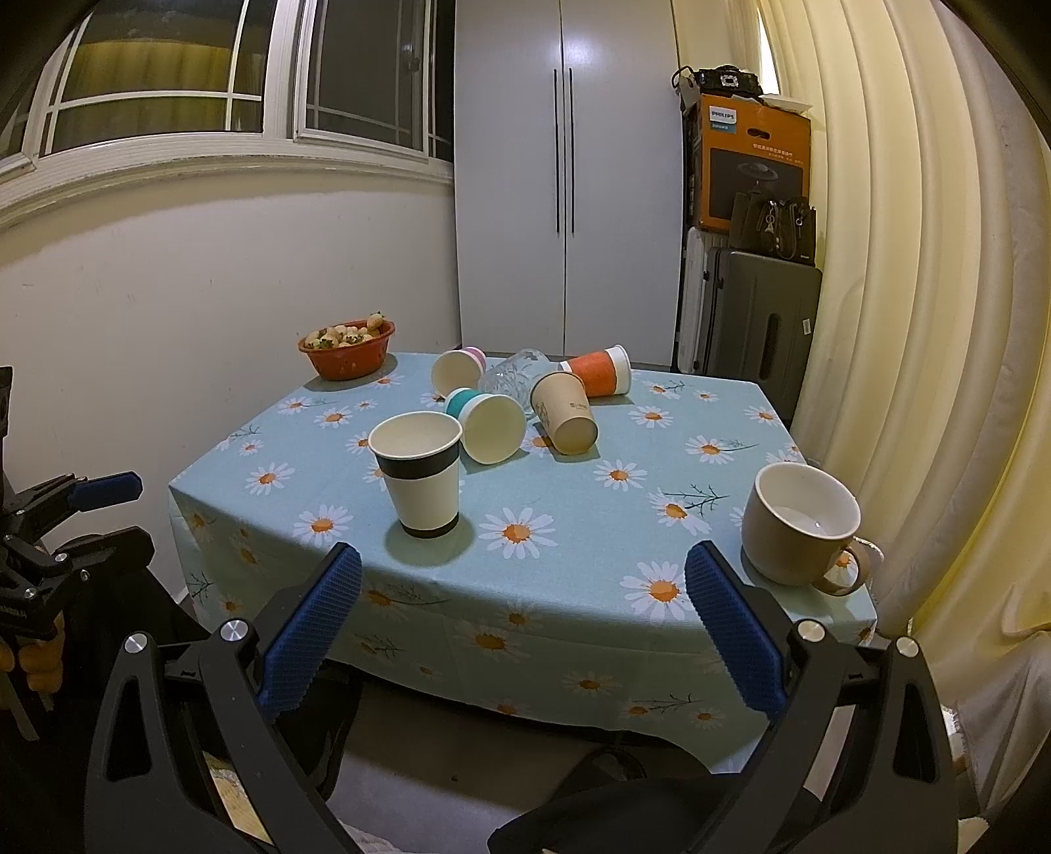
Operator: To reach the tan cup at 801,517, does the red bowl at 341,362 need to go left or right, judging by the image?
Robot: Right
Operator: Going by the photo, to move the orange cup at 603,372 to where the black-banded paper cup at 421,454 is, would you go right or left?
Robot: Left
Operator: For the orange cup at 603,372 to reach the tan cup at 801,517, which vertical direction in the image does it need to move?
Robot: Down
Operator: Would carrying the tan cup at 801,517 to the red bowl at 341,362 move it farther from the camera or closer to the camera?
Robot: Farther
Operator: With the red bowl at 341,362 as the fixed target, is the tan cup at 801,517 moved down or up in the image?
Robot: Up
